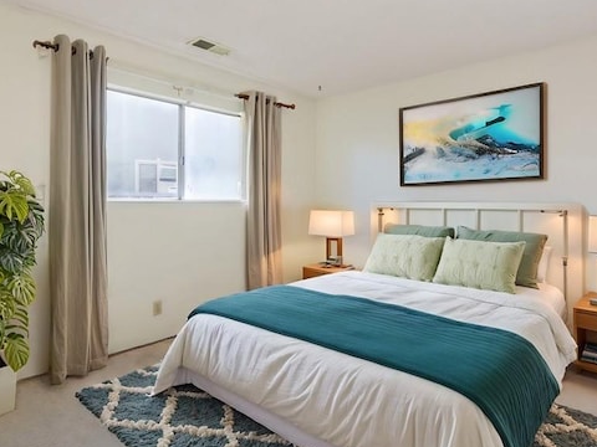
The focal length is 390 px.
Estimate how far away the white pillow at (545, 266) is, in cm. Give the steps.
Edges: (547, 245), (541, 283)
Actual span ~ 29.2 cm
Span in the image = sqrt((547 - 541)**2 + (283 - 245)**2) = 38 px
Distance = focal length * actual span / span in the image = 390 * 29.2 / 38 = 299.7 cm
